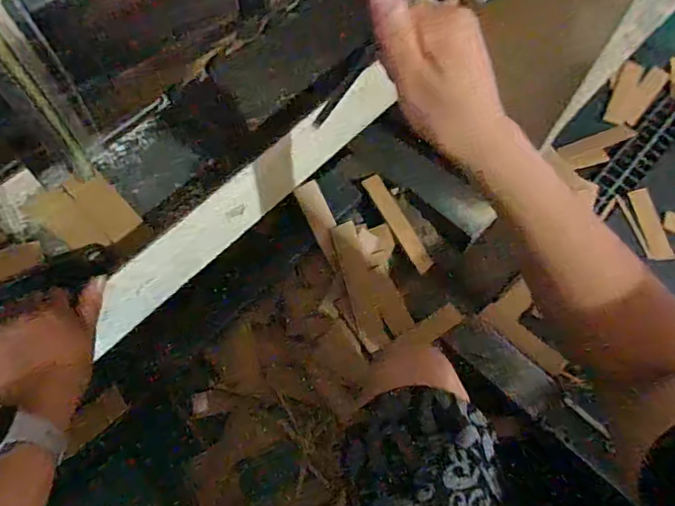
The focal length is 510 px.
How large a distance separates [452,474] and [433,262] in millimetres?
421

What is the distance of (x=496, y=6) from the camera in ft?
1.85

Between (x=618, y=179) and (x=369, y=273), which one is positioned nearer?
(x=369, y=273)

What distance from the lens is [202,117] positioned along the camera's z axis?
22.90 inches

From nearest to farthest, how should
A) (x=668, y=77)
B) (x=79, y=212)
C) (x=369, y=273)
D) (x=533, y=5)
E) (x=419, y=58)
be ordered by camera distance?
1. (x=419, y=58)
2. (x=533, y=5)
3. (x=79, y=212)
4. (x=369, y=273)
5. (x=668, y=77)

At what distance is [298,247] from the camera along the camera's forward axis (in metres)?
0.85

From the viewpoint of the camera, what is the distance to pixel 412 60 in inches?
11.22

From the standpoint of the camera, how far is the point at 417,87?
0.956 feet

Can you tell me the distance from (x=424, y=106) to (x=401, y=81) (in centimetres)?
2.0

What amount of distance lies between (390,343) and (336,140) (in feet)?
1.27

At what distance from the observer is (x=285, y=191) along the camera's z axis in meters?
0.61

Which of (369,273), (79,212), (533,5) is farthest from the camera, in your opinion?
(369,273)

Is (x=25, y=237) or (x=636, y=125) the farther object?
(x=636, y=125)

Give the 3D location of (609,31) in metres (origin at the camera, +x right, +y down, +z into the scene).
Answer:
(0.286, -0.233, 0.538)

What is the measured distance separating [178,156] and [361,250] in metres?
0.38

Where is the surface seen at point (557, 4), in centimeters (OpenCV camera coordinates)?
(23.2, -26.2, 53.9)

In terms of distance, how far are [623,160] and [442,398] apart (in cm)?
75.4

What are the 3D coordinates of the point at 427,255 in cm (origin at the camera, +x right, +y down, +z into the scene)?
(15.8, 0.5, 89.6)

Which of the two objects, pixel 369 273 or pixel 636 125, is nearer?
pixel 369 273

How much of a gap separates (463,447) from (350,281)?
36.6 centimetres

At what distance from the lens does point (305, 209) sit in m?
0.84

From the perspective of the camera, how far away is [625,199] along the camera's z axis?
1.02 m

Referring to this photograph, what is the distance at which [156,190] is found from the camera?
563mm
